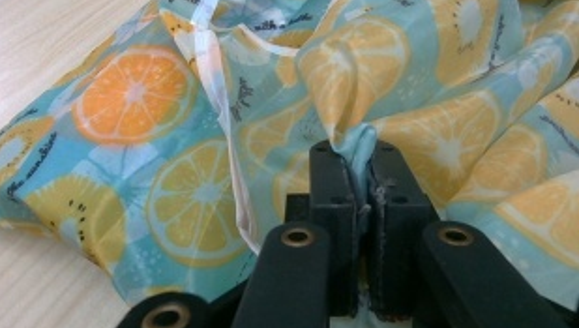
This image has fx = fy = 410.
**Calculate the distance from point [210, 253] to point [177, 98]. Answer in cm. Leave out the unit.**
7.1

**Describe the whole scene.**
A black gripper pinches a fold of thin, blue-green material printed with citrus slices and other fruit. The material lies crumpled across most of the view, with a pale edge or strap running through it. It rests on a light surface with a wood-like grain.

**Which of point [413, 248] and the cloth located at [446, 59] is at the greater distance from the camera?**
cloth located at [446, 59]

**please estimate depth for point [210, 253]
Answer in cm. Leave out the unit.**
15.0

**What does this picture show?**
A black robotic gripper is pinching a crumpled, thin blue-green fabric item with a colourful fruit print on a light wood-like surface.

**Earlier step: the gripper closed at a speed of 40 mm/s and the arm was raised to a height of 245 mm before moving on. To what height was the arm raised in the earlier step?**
245 mm

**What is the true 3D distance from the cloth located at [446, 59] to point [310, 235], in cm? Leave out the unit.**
9.9

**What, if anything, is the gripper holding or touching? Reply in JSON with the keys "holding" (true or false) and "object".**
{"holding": true, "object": "thin fruit-print fabric"}

